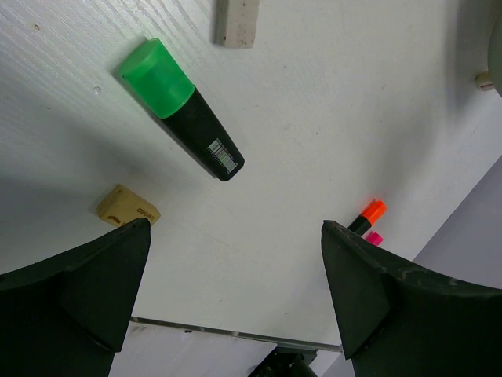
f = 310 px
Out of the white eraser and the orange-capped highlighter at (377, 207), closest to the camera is the white eraser.
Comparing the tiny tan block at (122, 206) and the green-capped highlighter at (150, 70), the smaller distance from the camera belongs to the green-capped highlighter.
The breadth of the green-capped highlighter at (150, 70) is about 0.03 meters.
